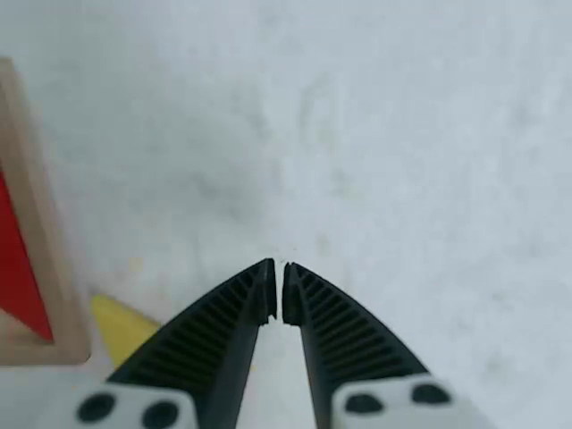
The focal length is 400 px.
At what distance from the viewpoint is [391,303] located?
0.156 meters

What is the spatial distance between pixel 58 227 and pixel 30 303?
0.033 m

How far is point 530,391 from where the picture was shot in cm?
16.5

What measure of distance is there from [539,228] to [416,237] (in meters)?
0.043

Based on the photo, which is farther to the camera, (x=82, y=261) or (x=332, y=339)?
(x=82, y=261)

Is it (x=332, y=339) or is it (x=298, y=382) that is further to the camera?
(x=298, y=382)

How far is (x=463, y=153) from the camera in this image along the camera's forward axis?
0.137 m

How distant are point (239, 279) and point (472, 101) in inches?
3.70

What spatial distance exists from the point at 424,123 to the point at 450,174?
2.0 centimetres

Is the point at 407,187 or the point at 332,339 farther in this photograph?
the point at 407,187

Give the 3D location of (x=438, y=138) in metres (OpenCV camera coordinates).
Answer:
(0.048, -0.026, 0.137)

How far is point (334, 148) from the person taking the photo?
0.457ft

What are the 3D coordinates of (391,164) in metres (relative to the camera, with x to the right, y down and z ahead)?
(0.033, -0.018, 0.140)

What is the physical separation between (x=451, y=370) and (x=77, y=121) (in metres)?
0.170

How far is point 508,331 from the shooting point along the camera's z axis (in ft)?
0.515

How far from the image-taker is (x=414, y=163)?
139 millimetres

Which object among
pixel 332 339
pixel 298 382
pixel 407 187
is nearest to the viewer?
pixel 332 339

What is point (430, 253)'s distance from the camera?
0.149 metres

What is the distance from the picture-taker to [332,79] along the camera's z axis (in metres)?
0.133

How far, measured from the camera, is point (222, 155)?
5.59 inches

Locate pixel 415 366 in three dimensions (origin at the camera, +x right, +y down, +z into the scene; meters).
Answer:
(0.025, 0.032, 0.085)

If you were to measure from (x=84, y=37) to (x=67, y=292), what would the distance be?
94mm

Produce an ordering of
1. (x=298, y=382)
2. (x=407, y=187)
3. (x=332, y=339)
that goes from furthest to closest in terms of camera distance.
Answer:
(x=298, y=382)
(x=407, y=187)
(x=332, y=339)
